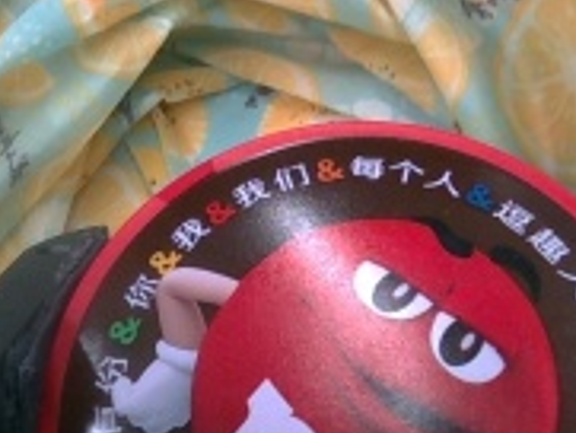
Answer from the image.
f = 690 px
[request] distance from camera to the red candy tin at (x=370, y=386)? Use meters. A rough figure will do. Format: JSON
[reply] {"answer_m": 0.07}
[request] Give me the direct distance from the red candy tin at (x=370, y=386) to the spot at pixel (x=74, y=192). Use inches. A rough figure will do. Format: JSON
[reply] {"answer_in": 6}
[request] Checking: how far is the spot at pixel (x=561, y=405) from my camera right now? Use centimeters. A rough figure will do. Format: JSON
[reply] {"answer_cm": 7}
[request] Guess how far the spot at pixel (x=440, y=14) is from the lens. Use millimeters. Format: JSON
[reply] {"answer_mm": 178}
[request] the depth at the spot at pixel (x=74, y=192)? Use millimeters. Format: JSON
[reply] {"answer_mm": 211}
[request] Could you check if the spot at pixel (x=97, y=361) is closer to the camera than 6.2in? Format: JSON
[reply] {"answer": true}
